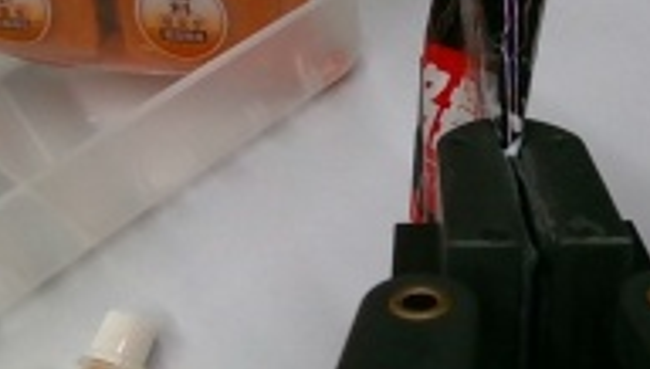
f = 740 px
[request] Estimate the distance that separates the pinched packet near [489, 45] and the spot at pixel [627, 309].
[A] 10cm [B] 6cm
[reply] [B] 6cm
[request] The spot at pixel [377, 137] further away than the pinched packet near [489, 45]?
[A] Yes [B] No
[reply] [A] Yes
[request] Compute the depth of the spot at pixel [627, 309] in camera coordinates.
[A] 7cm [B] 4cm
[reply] [A] 7cm
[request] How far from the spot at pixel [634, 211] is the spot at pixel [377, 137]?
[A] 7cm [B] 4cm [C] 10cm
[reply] [C] 10cm
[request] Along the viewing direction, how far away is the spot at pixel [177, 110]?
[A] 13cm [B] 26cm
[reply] [B] 26cm
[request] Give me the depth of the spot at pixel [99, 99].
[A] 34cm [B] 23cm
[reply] [A] 34cm
